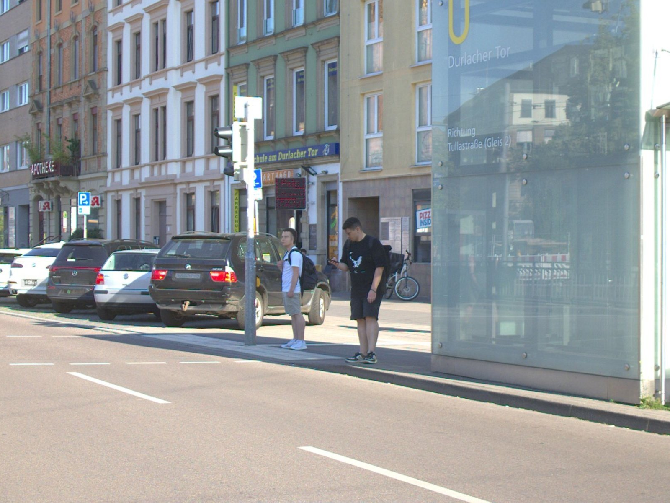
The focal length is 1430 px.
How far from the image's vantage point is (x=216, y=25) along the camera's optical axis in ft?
175

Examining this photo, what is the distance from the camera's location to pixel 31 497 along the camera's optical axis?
26.9 feet

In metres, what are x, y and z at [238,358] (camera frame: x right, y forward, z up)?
(-1.25, 18.56, -1.37)

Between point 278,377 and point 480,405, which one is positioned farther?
point 278,377

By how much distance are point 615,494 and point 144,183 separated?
52.7 metres

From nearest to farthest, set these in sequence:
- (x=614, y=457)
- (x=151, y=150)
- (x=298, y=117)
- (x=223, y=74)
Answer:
1. (x=614, y=457)
2. (x=298, y=117)
3. (x=223, y=74)
4. (x=151, y=150)

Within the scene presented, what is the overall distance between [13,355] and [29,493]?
9.90 metres

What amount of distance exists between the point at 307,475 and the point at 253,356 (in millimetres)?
9424

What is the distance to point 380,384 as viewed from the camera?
15292 millimetres

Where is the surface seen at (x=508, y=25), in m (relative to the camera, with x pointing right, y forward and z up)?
(1.74, 14.42, 2.25)

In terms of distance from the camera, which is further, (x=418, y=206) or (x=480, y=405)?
(x=418, y=206)

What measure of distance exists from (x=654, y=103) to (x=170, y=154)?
4674 centimetres

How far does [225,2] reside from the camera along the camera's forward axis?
174 feet

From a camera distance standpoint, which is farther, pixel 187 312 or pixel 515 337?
pixel 187 312

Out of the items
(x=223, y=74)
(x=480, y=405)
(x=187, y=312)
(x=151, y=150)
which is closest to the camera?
(x=480, y=405)

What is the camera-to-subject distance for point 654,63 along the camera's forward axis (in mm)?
12492

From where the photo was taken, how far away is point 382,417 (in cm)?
1251

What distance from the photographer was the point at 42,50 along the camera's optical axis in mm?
76640

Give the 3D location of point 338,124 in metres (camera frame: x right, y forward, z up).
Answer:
(0.09, 44.51, 3.90)

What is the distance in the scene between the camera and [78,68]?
70265mm

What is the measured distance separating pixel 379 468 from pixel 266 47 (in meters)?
40.4

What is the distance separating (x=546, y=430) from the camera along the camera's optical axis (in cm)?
1179

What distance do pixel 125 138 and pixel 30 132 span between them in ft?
57.3
